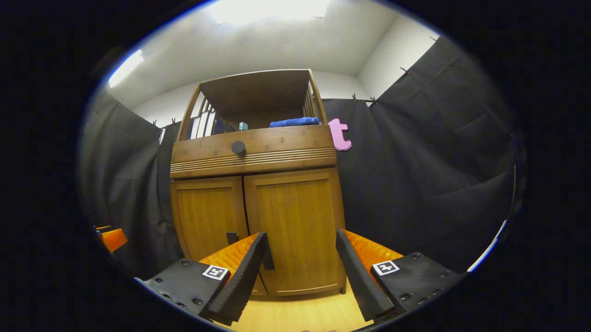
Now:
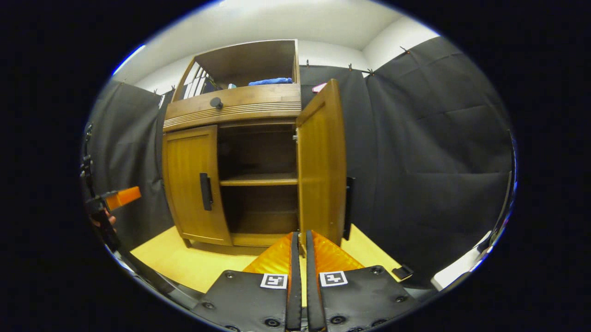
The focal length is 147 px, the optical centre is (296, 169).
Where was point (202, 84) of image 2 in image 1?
[212, 120]
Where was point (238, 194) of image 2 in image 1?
hidden
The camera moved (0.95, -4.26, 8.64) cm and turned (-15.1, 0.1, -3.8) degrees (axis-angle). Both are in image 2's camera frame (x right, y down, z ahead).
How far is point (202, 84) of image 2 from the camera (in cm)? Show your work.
Match in image 1: (212, 120)
Lens distortion: too large to triangulate
Depth ≈ 47.1 cm
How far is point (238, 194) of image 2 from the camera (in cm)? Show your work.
Match in image 1: hidden, so can't triangulate
Depth ≈ 82.0 cm
